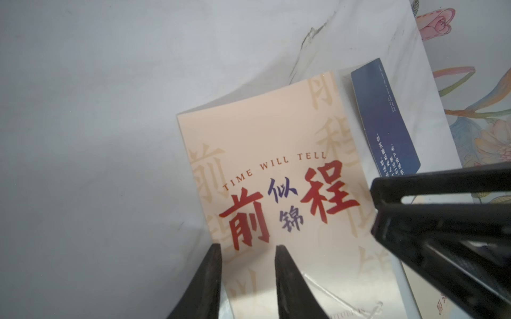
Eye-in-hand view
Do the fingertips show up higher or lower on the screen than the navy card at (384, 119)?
Lower.
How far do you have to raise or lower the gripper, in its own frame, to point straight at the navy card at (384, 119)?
Up 2.9 cm.
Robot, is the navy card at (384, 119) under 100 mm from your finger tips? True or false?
False.
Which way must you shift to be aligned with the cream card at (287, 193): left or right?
Right.
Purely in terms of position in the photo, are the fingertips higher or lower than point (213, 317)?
Higher.
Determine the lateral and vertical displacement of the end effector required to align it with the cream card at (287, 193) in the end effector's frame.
Right 2.0 cm; up 2.3 cm.
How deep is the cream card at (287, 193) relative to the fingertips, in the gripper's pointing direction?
Roughly 2.1 cm.
